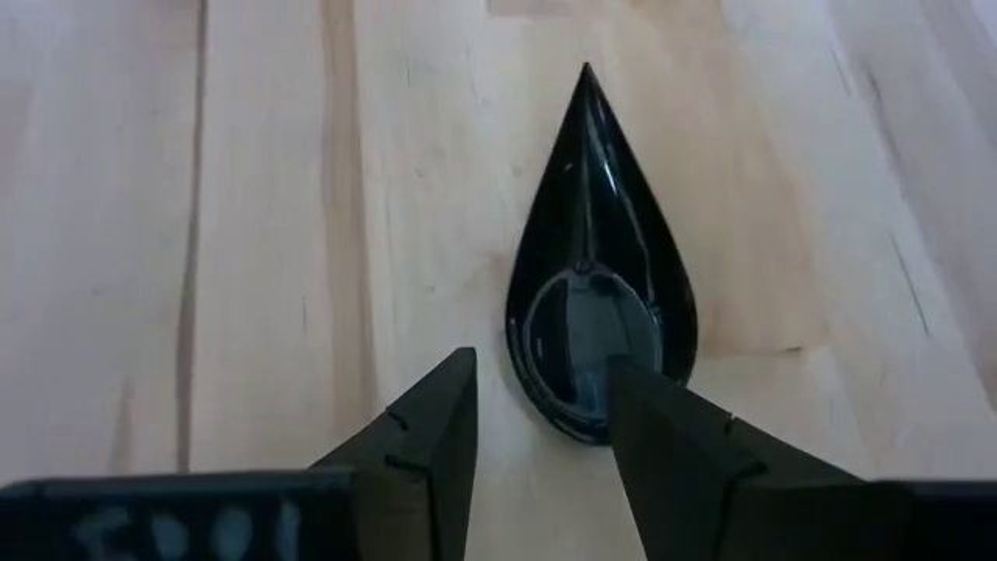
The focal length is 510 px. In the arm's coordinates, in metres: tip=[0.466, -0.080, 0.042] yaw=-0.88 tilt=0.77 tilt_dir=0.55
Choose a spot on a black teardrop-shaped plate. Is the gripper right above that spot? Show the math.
Black teardrop-shaped plate: at (600, 304)
Where the gripper would land: (537, 387)
Error right in the image ≈ 0.015 m
Error up in the image ≈ 0.019 m
Image right, in the arm's axes = (cos(yaw), sin(yaw)) = (cos(-0.88), sin(-0.88)) = (0.637, -0.771)
Image up, in the arm's axes = (-sin(yaw), cos(yaw)) = (0.771, 0.637)
Move = error right × image right + error up × image up = 0.015 × (0.637, -0.771) + 0.019 × (0.771, 0.637) = (0.024, 0.001) m
Goal = tip + move = (0.466, -0.080) + (0.024, 0.001) = (0.490, -0.079) m
Length of the move = √(0.024² + 0.001²) = 0.024 m
Lined up (within 0.02 m)? 0.024 ≥ 0.02, so no
